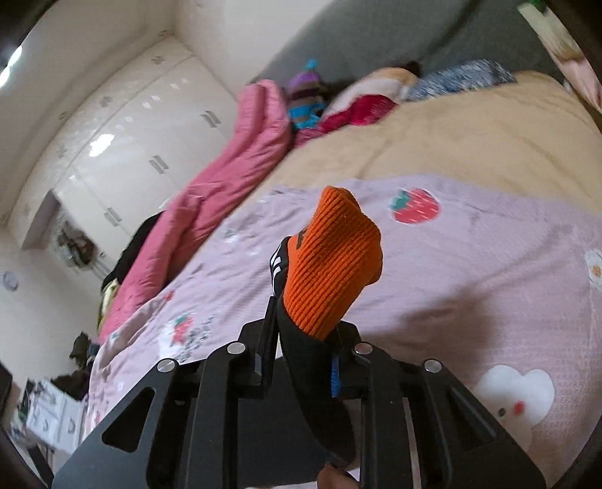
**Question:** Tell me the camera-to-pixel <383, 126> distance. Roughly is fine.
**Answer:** about 55 centimetres

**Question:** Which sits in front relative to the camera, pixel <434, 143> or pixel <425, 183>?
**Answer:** pixel <425, 183>

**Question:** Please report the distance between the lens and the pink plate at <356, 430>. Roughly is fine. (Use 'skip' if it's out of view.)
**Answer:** skip

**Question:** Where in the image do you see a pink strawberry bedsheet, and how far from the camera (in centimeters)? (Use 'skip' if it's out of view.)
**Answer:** <470, 255>, 16 centimetres

